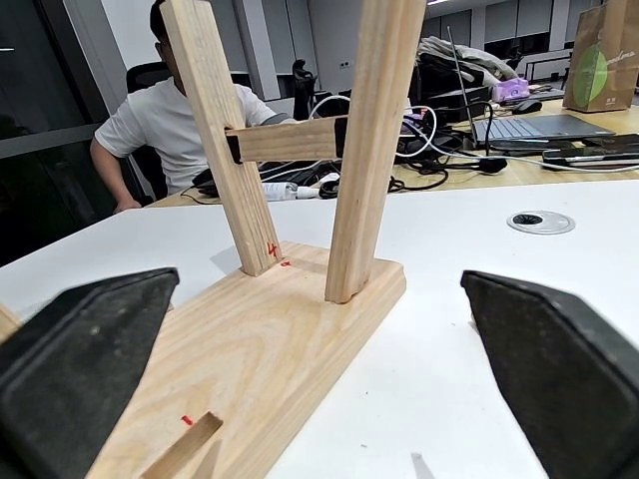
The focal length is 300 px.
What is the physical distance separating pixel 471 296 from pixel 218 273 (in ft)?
0.975

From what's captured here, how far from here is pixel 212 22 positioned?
0.240 m

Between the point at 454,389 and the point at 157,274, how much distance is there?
0.166 meters

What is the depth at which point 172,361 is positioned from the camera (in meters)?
0.190

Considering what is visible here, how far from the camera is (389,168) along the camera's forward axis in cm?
18.8

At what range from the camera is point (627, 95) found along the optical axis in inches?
31.44

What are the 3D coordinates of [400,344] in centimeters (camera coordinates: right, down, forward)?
(5.6, 6.0, 20.6)

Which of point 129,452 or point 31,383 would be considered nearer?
point 31,383

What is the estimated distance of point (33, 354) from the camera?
49 millimetres

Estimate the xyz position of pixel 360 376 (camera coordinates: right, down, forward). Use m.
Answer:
(0.026, 0.075, 0.189)

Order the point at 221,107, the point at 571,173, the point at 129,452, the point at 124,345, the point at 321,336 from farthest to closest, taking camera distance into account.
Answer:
1. the point at 571,173
2. the point at 221,107
3. the point at 321,336
4. the point at 129,452
5. the point at 124,345

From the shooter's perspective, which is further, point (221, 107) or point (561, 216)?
point (561, 216)

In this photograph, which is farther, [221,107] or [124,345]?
[221,107]

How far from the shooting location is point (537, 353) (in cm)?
6.3

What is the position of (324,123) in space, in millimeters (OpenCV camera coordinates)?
(4, -83, 188)

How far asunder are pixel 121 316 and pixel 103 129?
57.35 inches

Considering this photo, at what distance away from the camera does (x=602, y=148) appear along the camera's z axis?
1.618 ft

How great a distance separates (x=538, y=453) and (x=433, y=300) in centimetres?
18.3

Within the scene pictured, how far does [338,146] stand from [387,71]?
5.0 cm

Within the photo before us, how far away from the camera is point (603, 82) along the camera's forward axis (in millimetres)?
813

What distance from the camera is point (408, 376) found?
0.604ft

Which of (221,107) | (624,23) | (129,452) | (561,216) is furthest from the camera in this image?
(624,23)

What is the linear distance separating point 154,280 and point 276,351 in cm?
11.7
